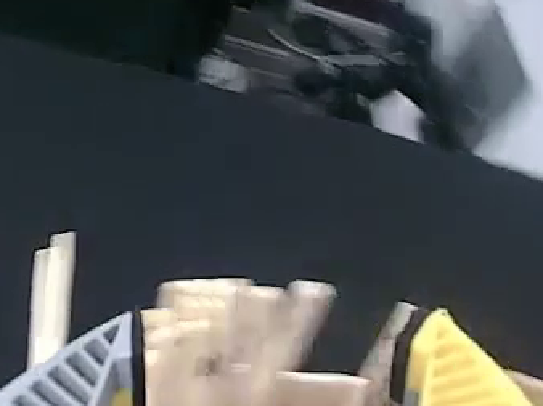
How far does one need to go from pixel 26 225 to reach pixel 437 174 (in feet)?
1.003

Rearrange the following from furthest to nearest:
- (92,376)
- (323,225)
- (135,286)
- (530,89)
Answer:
(530,89)
(323,225)
(135,286)
(92,376)

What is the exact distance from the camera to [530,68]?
4.325ft

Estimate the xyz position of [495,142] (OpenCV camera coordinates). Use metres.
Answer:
(0.406, -0.111, 1.378)

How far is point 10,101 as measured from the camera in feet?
1.476

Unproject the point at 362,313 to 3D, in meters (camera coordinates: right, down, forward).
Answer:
(0.054, 0.067, 0.445)

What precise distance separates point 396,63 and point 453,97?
11.08 inches

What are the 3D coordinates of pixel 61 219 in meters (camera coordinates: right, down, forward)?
(-0.121, 0.009, 0.408)

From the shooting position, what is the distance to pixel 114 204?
0.429 meters

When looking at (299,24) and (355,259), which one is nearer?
(355,259)

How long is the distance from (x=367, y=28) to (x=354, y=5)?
78 millimetres

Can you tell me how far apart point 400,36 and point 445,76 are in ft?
0.794

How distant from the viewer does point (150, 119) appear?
48.4 cm

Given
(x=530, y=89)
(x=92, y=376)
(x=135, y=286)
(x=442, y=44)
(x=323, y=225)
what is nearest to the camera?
(x=92, y=376)

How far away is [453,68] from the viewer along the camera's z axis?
1.581 metres

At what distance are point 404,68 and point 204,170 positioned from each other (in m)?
1.386

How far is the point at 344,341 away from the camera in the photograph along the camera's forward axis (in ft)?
1.401

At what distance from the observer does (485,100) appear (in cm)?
144.1

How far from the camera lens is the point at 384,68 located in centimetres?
180.9

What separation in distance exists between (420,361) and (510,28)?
1.400 metres

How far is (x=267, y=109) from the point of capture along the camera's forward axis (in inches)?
21.07

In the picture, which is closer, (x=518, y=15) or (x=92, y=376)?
(x=92, y=376)

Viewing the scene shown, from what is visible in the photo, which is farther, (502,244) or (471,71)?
(471,71)
